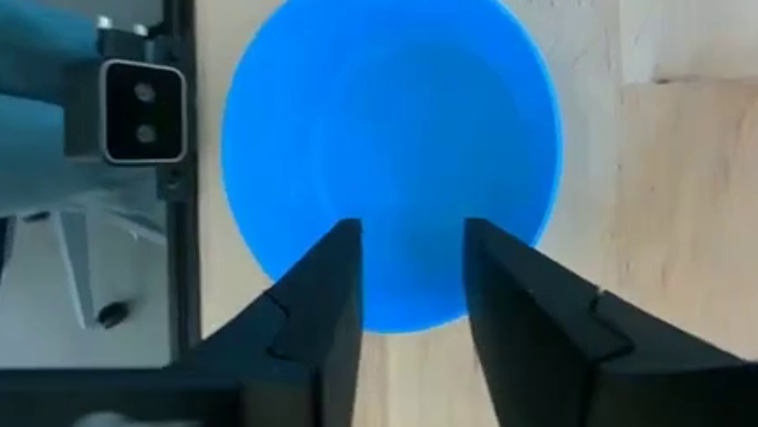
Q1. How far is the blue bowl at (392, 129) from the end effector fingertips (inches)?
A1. It's 4.8in.

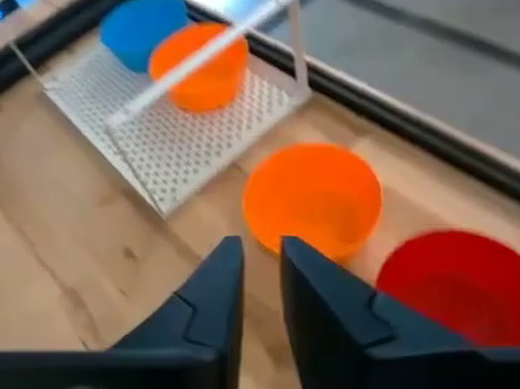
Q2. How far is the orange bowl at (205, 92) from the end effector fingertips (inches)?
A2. It's 16.2in.

